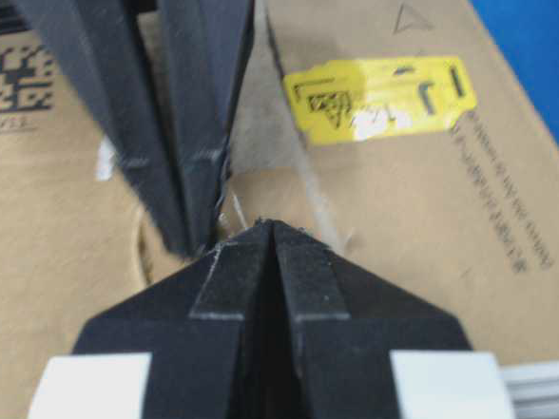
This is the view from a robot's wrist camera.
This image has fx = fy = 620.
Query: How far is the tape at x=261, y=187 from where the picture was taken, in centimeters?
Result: 18.3 cm
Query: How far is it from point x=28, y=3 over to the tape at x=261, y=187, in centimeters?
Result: 7.8 cm
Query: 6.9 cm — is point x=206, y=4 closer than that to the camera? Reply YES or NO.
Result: NO
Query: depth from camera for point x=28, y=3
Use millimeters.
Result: 140 mm
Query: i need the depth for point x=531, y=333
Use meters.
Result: 0.167 m
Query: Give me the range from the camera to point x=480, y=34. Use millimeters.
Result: 225 mm
